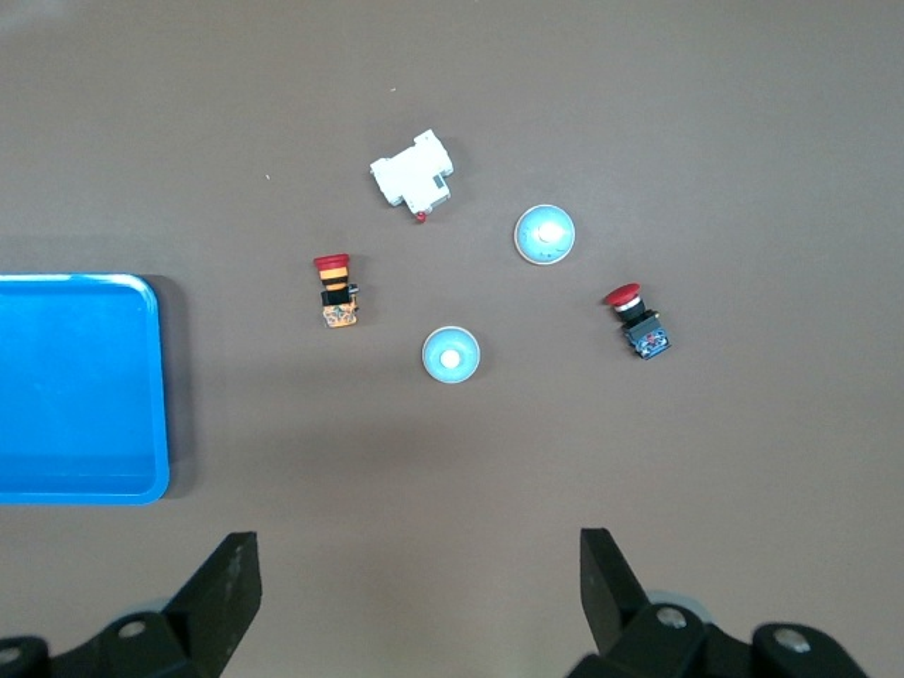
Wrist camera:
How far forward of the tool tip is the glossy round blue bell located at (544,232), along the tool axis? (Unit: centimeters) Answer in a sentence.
Along the tool axis, the glossy round blue bell located at (544,232) sits beyond the tool tip by 41.2cm.
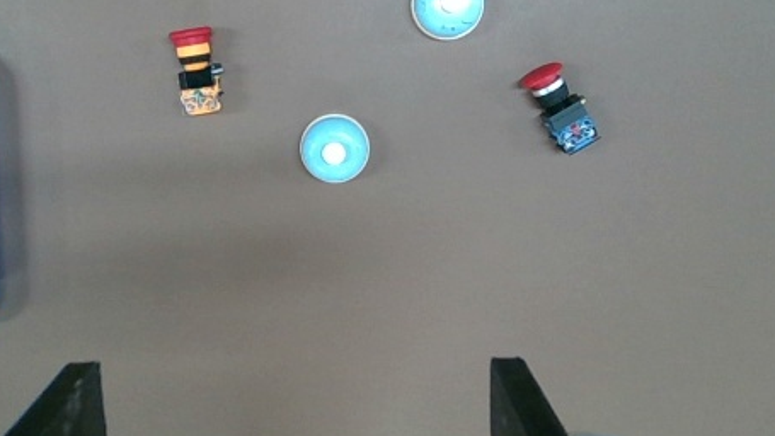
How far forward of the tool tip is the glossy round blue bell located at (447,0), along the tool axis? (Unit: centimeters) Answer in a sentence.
Along the tool axis, the glossy round blue bell located at (447,0) sits beyond the tool tip by 41.2cm.
